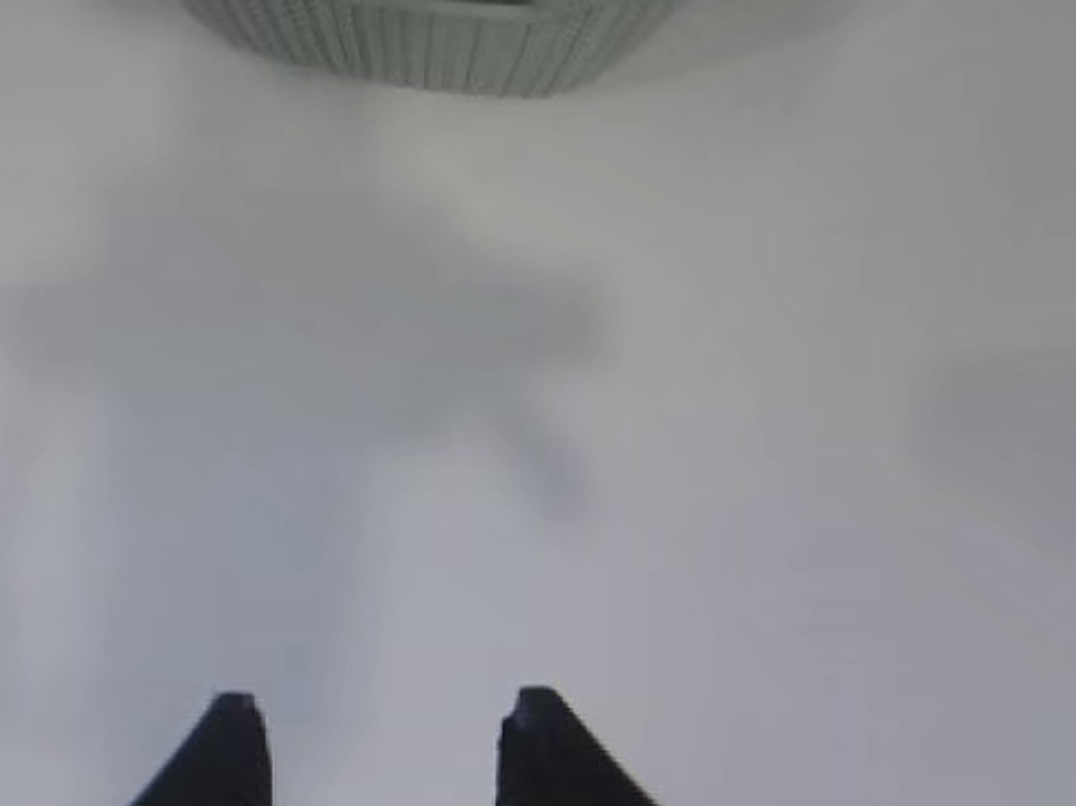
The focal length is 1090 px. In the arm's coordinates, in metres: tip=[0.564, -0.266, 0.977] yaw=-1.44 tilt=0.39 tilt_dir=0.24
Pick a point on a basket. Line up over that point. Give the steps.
Basket: pixel (454, 45)
Where the gripper would land: (391, 561)
Error right in the picture ≈ 0.015 m
Error up in the picture ≈ 0.122 m
Picture right, in the arm's axes = (cos(yaw), sin(yaw)) = (cos(-1.44), sin(-1.44)) = (0.130, -0.991)
Picture up, in the arm's axes = (-sin(yaw), cos(yaw)) = (0.991, 0.130)
Move = error right × picture right + error up × picture up = 0.015 × (0.130, -0.991) + 0.122 × (0.991, 0.130) = (0.123, 0.001) m
Target = tip + move = (0.564, -0.266) + (0.123, 0.001) = (0.687, -0.265) m
Distance to move = √(0.123² + 0.001²) = 0.123 m
Already lined up (within 0.02 m)? 0.123 ≥ 0.02, so no
